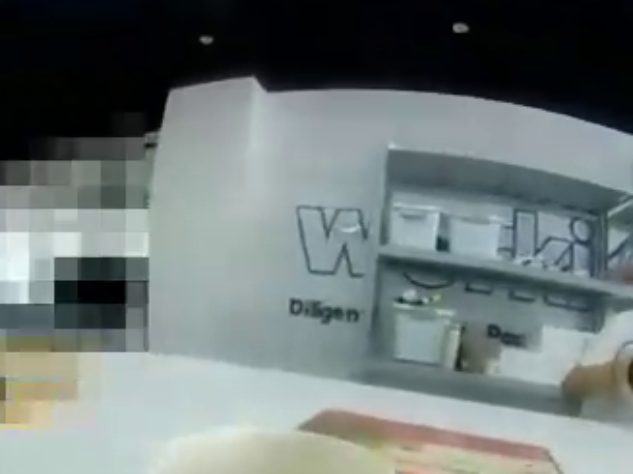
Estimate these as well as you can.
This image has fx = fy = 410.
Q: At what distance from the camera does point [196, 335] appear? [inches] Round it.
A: about 100 inches
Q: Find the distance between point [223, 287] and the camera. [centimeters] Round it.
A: about 258 centimeters
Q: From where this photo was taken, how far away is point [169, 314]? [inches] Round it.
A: about 102 inches
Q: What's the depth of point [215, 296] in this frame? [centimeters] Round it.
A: about 257 centimeters
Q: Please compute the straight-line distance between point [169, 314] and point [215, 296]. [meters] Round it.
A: about 0.36 meters
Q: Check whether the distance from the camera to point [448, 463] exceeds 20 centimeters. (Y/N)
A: Y
